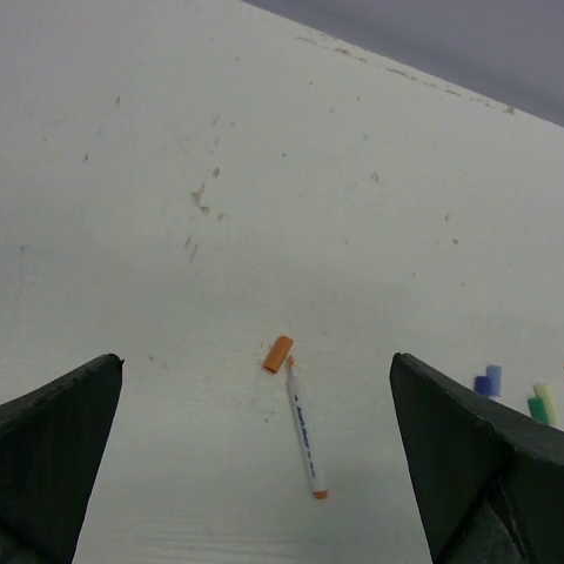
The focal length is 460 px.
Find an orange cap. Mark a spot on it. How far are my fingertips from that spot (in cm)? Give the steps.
Where the fingertips would meet: at (261, 361), depth ≈ 14.8 cm
Orange cap: at (273, 363), depth ≈ 36.8 cm
Ahead = object depth − fingertip depth = 36.8 − 14.8 = 22.0 cm
Right of the fingertips ≈ -0.3 cm
Down from the fingertips ≈ 3.8 cm
Distance = √(ahead² + right² + down²) = √(22.0² + (-0.3)² + 3.8²) = 22.3 cm
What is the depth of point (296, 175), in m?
0.433
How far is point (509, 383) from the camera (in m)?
0.451
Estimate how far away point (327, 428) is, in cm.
37.6
